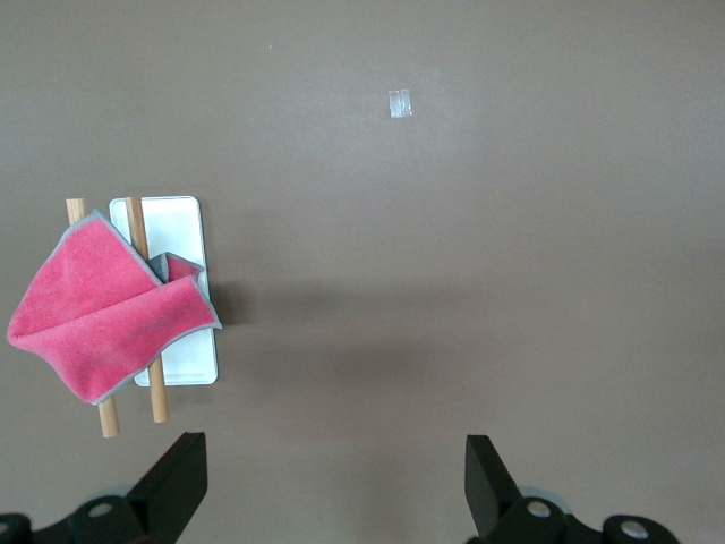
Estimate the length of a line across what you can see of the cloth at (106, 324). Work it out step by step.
Real span ~ 14.9 cm
Endpoints: (62, 380), (160, 256)
Apparent span = sqrt((160 - 62)**2 + (380 - 256)**2) = 158 px
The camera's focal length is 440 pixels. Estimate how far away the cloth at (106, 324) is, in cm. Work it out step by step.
Depth = focal length * real span / apparent span = 440 * 14.9 / 158 = 41.5 cm
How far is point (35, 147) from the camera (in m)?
0.522
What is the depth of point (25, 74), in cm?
50.7
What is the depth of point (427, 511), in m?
0.618
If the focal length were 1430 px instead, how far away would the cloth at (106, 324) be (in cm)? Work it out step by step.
Depth = focal length * real span / apparent span = 1430 * 14.9 / 158 = 134.9 cm
